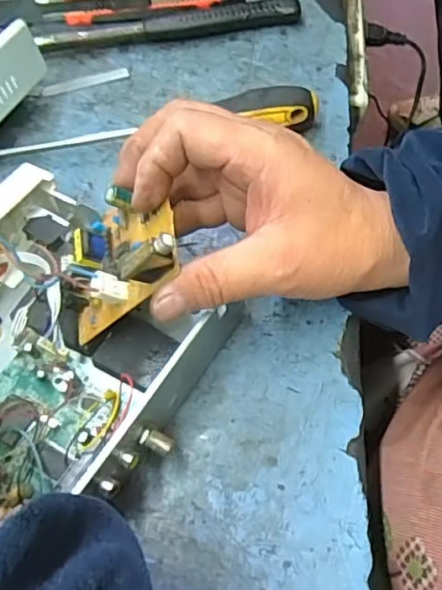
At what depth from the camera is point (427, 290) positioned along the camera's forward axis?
29.3 centimetres

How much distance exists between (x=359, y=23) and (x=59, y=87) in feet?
0.92

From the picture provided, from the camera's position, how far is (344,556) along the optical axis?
274mm

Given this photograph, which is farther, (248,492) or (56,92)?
(56,92)

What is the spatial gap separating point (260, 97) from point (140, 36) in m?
0.14

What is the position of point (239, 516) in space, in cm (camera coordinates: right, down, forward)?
(1.0, 10.5, 28.8)

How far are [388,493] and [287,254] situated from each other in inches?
5.97

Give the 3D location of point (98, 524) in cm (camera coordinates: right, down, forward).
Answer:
(-3.8, 7.3, 19.6)

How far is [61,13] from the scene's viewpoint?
0.47 metres

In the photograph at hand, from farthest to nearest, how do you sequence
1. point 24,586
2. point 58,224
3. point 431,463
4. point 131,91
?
point 131,91
point 58,224
point 431,463
point 24,586

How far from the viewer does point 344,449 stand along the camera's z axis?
0.30 meters

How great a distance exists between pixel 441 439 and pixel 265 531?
0.355 ft

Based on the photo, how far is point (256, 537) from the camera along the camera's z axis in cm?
28.2

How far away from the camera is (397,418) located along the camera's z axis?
35.7 cm

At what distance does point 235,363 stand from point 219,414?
0.099ft

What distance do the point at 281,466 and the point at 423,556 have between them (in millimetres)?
84

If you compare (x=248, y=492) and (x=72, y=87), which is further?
(x=72, y=87)

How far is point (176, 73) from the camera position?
0.46m

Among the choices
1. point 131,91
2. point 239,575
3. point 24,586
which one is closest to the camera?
point 24,586

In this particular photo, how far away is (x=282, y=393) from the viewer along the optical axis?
12.51 inches

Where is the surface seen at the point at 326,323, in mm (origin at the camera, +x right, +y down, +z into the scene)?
(61, 16, 335)

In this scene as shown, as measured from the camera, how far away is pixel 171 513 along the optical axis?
0.29m

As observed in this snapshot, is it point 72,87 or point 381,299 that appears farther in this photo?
point 72,87
